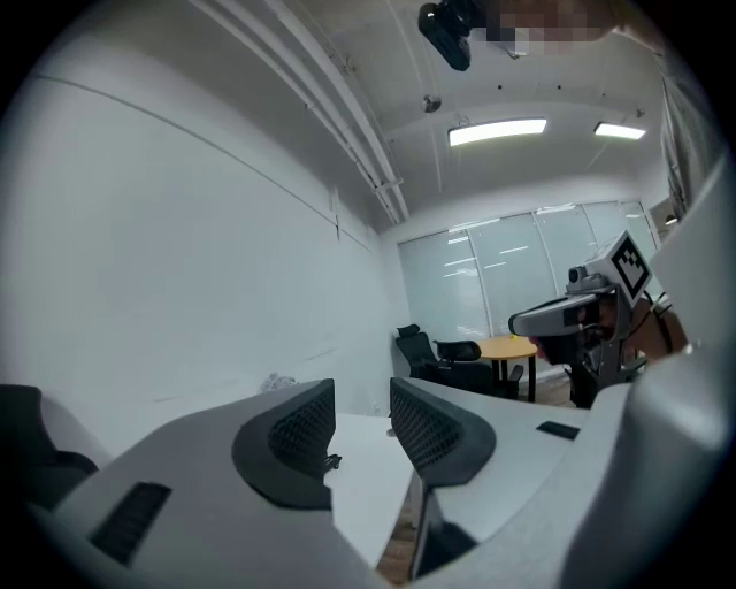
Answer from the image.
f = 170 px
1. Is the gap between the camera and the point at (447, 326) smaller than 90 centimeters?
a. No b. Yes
a.
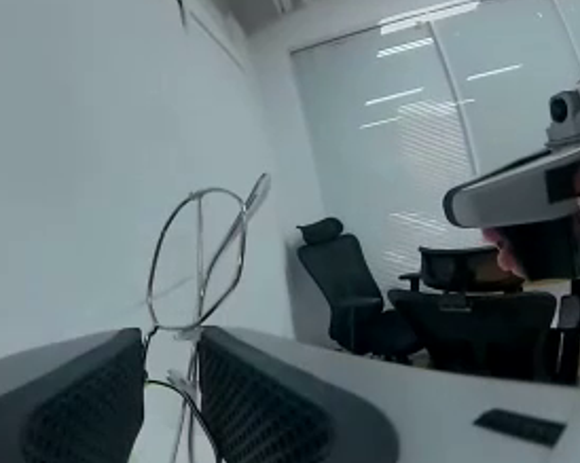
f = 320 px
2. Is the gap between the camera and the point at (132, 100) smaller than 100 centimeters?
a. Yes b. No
a.
